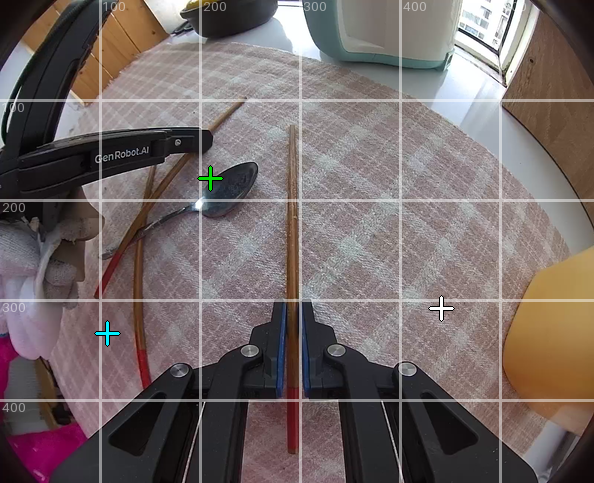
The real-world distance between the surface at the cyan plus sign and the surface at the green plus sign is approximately 0.17 metres.
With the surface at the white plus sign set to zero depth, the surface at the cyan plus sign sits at 0.03 metres.
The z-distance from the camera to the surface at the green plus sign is 0.16 metres.
